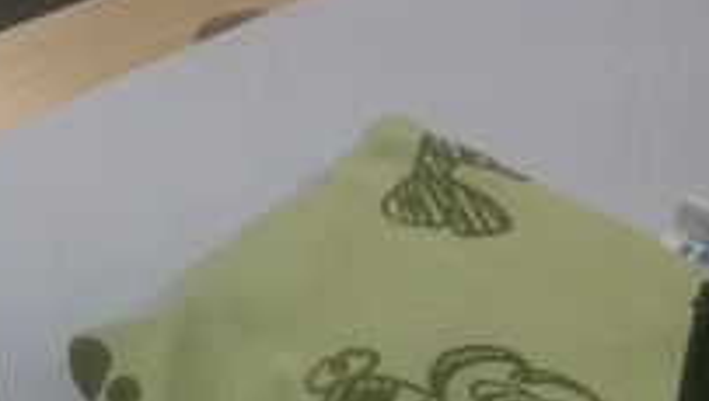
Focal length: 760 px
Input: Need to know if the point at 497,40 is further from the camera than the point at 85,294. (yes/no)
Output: yes
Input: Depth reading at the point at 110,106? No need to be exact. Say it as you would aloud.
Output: ten inches
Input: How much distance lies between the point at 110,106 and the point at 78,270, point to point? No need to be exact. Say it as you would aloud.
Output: three inches
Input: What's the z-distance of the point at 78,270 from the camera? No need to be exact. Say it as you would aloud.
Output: eight inches
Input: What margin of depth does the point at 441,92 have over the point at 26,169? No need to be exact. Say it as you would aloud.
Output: two inches
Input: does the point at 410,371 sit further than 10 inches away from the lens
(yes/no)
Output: no
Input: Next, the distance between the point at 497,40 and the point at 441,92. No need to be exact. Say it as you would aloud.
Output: two inches
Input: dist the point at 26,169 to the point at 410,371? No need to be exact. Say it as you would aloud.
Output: six inches
